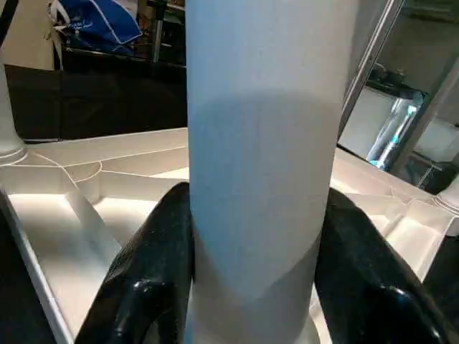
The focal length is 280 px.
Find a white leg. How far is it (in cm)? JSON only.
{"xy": [268, 60], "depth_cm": 6.1}
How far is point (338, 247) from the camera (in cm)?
7.6
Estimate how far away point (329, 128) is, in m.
0.07
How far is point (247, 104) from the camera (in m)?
0.06
